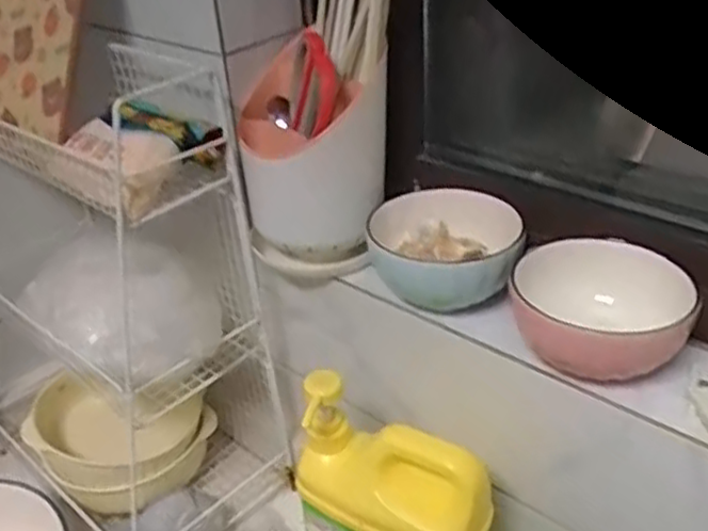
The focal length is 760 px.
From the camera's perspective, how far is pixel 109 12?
0.624m

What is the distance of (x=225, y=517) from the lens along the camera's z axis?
73.1 cm

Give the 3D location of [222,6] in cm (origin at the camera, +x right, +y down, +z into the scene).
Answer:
(-10.0, -19.6, 57.4)

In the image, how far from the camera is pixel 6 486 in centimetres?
71.5

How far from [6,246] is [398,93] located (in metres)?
0.501

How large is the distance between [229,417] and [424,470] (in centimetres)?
34.1

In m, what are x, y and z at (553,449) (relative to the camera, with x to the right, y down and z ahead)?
(0.143, 0.131, 0.541)

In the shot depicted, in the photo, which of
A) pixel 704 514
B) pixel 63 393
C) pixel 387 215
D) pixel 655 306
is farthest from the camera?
pixel 63 393

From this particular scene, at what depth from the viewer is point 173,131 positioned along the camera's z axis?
1.817 ft

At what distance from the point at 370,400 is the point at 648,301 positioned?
25.7 cm

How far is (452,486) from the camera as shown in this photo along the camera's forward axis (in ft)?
1.695

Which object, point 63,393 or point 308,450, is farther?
point 63,393

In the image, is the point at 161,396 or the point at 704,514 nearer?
the point at 704,514

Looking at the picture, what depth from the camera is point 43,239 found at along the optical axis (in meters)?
0.880

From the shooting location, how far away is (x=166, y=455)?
2.389ft

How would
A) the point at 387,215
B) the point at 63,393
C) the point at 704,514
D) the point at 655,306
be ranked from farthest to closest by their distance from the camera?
the point at 63,393
the point at 387,215
the point at 655,306
the point at 704,514

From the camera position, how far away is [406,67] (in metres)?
0.586

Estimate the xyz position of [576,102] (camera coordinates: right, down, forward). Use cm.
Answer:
(34.9, -25.5, 119.0)

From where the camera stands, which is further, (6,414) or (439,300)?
(6,414)

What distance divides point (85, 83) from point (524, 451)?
0.460m

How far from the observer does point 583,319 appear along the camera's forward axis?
52.8cm

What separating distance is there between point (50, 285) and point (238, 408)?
23.7 cm

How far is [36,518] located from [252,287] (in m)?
0.311
